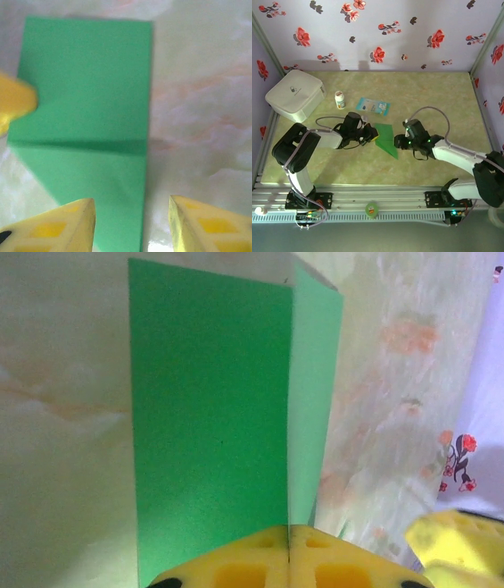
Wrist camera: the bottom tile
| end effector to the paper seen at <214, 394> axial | 26 mm. |
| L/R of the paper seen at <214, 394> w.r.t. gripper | Left. |
